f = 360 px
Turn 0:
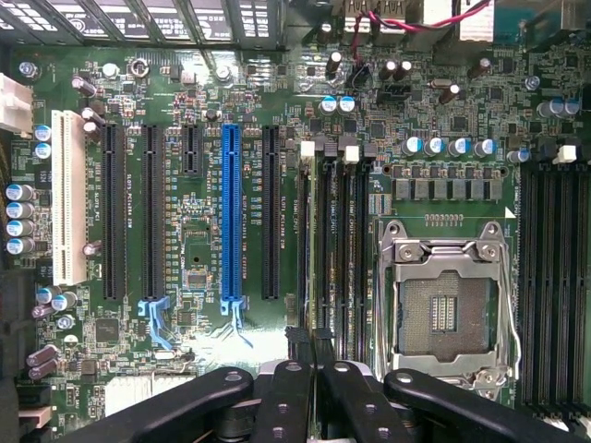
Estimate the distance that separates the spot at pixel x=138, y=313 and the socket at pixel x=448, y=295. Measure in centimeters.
~16.9 cm
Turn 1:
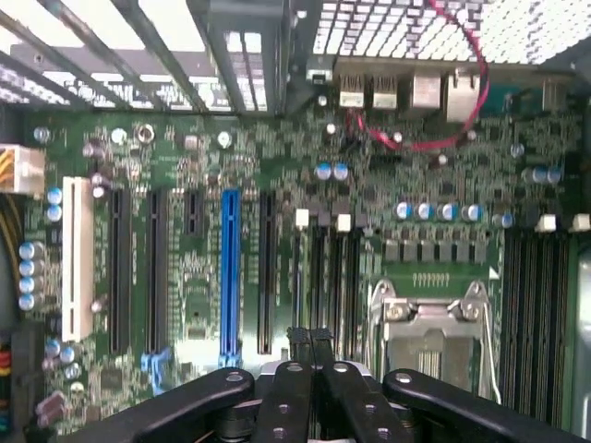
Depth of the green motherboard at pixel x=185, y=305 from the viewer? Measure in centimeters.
~20.7 cm
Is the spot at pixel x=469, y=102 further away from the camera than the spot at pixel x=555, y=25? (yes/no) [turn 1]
yes
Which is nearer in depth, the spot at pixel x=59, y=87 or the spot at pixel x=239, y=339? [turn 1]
the spot at pixel x=59, y=87
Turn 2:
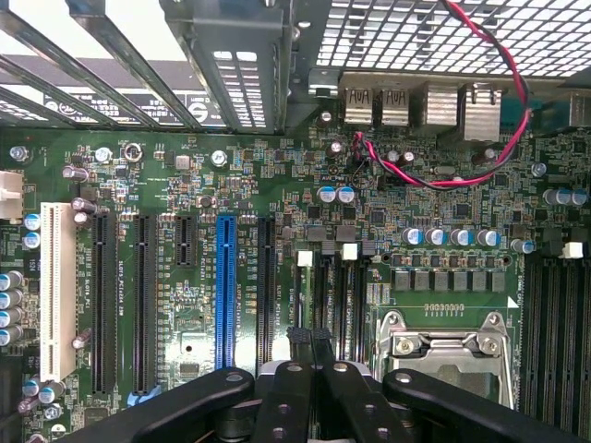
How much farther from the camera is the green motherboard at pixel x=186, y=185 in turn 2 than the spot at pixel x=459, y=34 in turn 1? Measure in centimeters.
3.9 cm
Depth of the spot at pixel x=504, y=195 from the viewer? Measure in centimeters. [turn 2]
~19.6 cm
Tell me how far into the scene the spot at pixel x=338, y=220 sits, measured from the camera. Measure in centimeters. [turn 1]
~19.2 cm
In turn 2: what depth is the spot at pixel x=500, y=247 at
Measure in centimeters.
~19.6 cm
